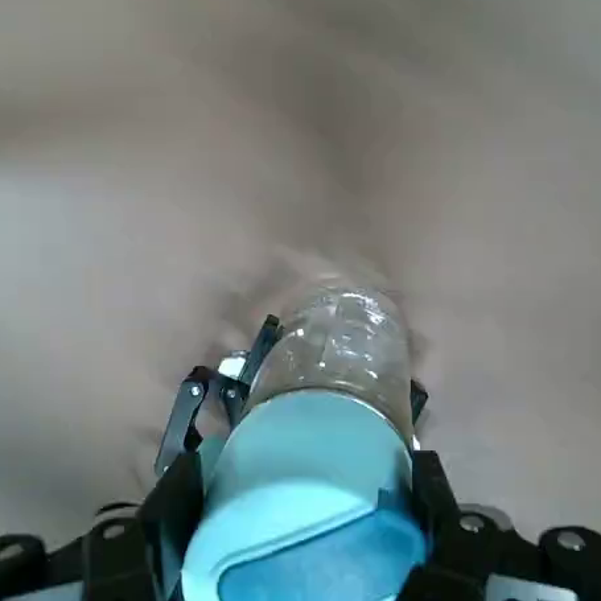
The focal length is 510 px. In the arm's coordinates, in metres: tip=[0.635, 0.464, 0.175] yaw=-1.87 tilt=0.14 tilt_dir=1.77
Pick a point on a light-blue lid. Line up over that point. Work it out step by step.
Light-blue lid: at (308, 498)
Going straight down, the gripper lands at: (309, 467)
Gap right in the picture: about 0.007 m
Gap up in the picture: about 0.012 m (as if seen from straight overhead; perspective puts the point's pixel below the landing spot)
Picture right, in the arm's axes = (cos(yaw), sin(yaw)) = (cos(-1.87), sin(-1.87)) = (-0.295, -0.956)
Picture up, in the arm's axes = (-sin(yaw), cos(yaw)) = (0.956, -0.295)
Move = gap right * picture right + gap up * picture up = 0.007 * (-0.295, -0.956) + 0.012 * (0.956, -0.295) = (0.009, -0.010) m
New position = tip + move = (0.635, 0.464) + (0.009, -0.010) = (0.644, 0.454) m
Length of the move = sqrt(0.009^2 + (-0.010)^2) = 0.013 m
Already lined up (within 0.02 m)? 0.013 < 0.02, so yes
